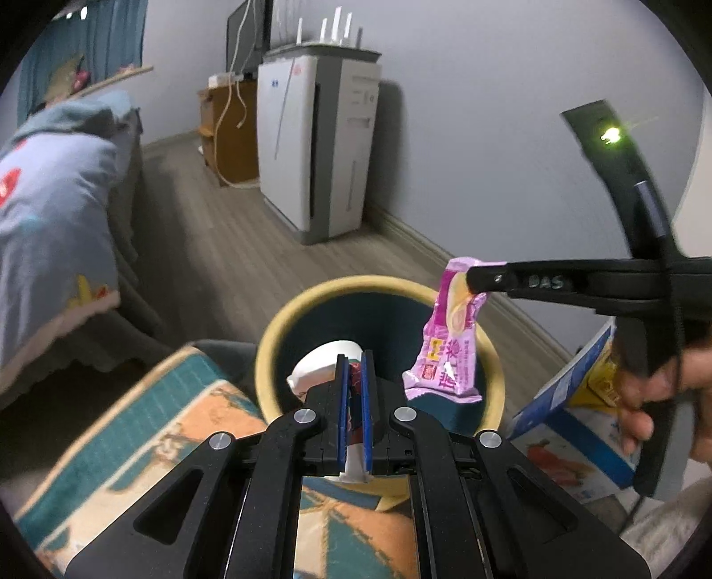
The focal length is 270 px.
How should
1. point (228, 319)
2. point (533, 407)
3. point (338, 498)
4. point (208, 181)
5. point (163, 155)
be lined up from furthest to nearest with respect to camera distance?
point (163, 155), point (208, 181), point (228, 319), point (533, 407), point (338, 498)

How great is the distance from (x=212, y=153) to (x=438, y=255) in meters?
1.104

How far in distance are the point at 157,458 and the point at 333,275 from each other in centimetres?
62.8

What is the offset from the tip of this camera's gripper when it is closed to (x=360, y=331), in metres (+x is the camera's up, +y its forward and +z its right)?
(-0.017, 0.259, 0.006)

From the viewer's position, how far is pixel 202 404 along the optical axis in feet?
0.763

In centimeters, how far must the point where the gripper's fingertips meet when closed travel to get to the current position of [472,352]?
10.5

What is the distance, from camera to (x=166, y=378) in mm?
243

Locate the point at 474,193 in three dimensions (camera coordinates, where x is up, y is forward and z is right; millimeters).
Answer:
(254, 611, 295)

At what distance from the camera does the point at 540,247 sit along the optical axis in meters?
0.520

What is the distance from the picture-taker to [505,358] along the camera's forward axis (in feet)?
1.981

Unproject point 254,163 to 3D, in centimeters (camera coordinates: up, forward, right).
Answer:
(61.9, 112.6, -48.0)

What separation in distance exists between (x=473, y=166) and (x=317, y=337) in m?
0.551

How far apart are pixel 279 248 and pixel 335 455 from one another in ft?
2.676

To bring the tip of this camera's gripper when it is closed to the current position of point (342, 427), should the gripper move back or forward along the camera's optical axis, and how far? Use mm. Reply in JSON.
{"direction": "back", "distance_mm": 57}

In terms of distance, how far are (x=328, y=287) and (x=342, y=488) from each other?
0.227 meters

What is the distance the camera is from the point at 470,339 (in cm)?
19.2

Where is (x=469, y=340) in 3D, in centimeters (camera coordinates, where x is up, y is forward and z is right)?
(-3.5, 19.2, 8.5)

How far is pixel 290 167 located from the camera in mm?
715

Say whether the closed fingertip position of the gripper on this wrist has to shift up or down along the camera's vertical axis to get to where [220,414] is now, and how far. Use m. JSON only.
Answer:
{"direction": "down", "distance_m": 0.084}

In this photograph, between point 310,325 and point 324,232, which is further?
point 324,232

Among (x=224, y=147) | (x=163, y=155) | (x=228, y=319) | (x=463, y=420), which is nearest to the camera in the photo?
(x=463, y=420)

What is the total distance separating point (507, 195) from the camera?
1.767 feet

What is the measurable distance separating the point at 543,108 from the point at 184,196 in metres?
1.386

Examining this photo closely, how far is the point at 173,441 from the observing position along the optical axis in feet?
0.650

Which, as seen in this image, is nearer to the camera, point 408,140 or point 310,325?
point 310,325

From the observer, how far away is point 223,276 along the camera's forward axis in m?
0.706

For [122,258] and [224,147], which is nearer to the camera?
[122,258]
